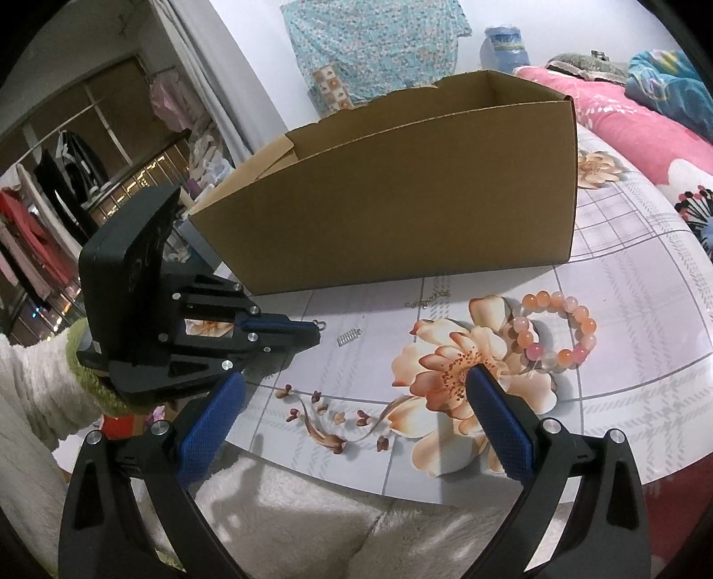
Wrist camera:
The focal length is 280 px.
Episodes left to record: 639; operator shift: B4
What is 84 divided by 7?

It is 12

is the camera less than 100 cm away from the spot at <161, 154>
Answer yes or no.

no

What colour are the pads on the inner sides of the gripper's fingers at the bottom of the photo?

Dark blue

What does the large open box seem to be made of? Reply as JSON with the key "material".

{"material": "cardboard"}

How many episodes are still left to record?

There are 639 episodes left to record.

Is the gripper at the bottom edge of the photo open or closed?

The gripper is open.

